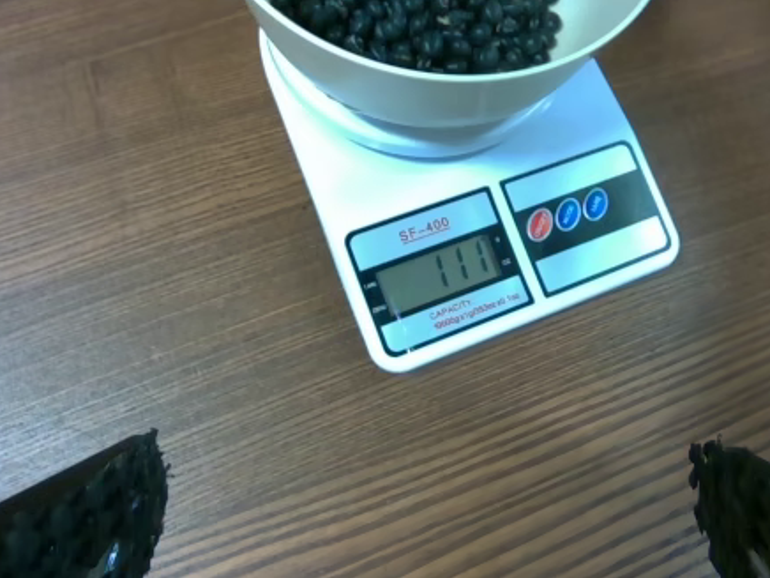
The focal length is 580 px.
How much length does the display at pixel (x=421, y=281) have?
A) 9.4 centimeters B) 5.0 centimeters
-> B)
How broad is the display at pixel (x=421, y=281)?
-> 2.0 centimeters
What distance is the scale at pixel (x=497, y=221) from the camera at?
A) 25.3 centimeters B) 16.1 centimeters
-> A)
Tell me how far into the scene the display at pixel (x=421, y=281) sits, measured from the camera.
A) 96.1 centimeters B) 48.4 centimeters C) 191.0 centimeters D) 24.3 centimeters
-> D)
